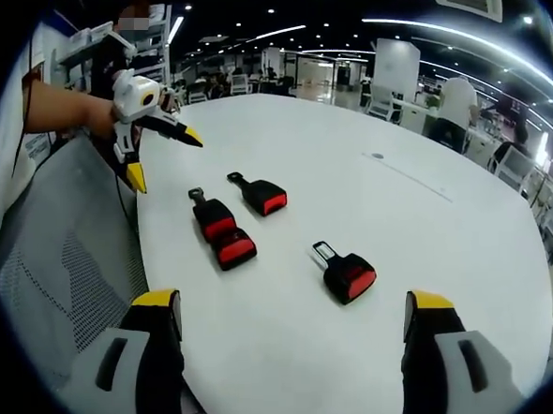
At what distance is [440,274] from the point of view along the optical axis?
0.217 m

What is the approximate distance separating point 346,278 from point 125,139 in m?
0.376

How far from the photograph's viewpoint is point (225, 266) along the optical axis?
0.234 meters

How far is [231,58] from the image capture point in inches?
190.44

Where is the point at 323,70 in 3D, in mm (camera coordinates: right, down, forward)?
(1412, -4221, 4955)

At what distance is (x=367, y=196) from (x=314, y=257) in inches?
8.21

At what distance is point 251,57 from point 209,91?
2.673 meters

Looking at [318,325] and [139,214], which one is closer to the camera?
[318,325]

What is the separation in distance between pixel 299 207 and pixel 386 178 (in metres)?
0.280

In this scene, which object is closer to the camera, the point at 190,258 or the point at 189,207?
the point at 190,258

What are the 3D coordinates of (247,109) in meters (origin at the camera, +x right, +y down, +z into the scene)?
(-0.172, -0.577, 1.063)

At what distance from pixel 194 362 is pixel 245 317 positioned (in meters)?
0.080

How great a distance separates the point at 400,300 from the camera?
7.77 inches

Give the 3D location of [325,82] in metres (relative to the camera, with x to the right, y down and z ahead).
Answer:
(1.500, -3.904, 5.214)

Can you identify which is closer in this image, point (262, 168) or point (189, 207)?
point (189, 207)

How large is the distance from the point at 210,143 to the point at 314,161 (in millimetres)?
359

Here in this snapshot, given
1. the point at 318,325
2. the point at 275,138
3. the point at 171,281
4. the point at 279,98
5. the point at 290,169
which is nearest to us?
the point at 318,325

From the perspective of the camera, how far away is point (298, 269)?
24.9 centimetres

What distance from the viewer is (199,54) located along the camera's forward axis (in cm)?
442.5

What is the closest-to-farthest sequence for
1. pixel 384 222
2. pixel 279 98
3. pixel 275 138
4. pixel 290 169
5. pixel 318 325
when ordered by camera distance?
pixel 318 325
pixel 384 222
pixel 290 169
pixel 275 138
pixel 279 98

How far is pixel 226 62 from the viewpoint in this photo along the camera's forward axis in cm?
486.0

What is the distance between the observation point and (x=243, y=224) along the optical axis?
31.8 centimetres

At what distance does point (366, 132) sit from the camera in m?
0.764
